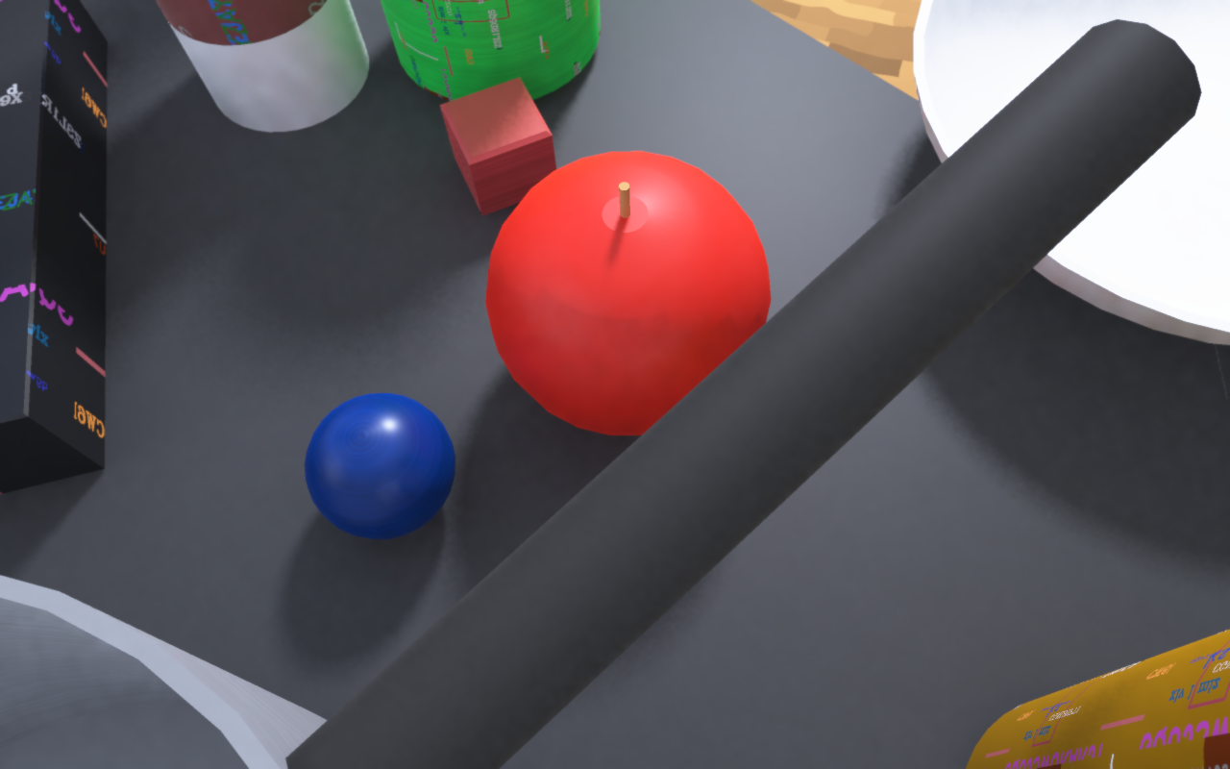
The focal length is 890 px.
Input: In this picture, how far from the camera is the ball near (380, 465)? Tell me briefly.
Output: About 0.223 m.
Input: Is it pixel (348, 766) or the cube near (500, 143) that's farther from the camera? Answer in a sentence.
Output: I think the cube near (500, 143).
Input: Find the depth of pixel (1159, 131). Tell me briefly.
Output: Close to 0.135 m.
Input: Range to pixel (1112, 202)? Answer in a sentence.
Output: It's roughly 0.295 m from the lens.
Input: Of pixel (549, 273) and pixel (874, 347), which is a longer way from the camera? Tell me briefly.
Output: Looks like pixel (549, 273).
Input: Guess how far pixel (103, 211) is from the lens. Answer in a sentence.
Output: I'd say 0.308 m.
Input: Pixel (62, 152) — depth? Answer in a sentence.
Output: It's about 0.289 m away.
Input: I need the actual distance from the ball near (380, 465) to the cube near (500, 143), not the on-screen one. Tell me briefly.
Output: Around 0.116 m, point to point.
